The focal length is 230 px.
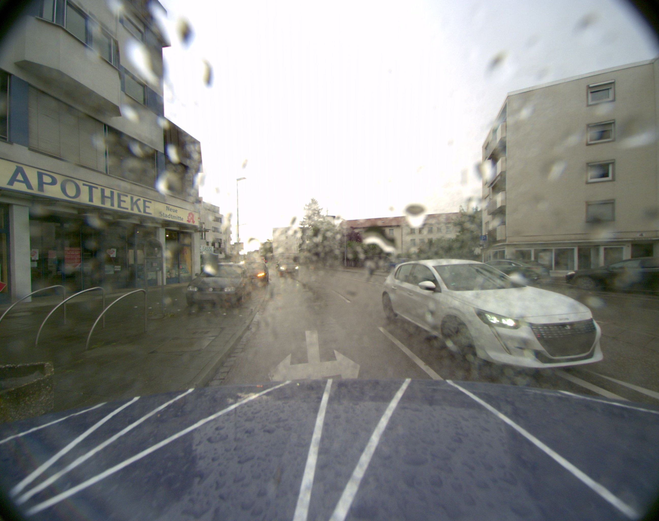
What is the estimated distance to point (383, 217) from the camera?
6069cm

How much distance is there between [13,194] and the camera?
22.6ft

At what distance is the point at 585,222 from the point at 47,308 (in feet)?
95.1

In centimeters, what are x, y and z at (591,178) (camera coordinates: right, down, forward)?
(2242, -726, 1991)

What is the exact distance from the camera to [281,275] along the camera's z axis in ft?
70.5

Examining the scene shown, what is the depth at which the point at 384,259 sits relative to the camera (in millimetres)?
35396

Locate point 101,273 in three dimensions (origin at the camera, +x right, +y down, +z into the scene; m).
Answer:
(-10.32, 0.47, 10.42)

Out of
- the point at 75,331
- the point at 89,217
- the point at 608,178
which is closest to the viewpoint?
the point at 75,331

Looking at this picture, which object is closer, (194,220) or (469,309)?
(469,309)

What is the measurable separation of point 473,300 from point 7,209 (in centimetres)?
1254

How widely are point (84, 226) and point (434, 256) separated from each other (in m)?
36.0

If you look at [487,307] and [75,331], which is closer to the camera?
[487,307]

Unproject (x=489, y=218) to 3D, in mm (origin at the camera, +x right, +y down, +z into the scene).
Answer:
(16639, -4632, 24210)

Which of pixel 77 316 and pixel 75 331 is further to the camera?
pixel 77 316

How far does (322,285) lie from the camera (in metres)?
14.4

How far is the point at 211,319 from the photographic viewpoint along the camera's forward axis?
21.6 feet

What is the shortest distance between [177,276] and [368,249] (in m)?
30.3

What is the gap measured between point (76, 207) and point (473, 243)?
38529 mm

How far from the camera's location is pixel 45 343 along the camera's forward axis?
14.5 ft

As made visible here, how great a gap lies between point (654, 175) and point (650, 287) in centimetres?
1292

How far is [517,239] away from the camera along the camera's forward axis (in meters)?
18.3

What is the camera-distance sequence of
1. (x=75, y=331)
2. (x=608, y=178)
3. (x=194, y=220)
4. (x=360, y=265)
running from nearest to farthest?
(x=75, y=331) < (x=194, y=220) < (x=608, y=178) < (x=360, y=265)

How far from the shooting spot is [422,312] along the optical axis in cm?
408
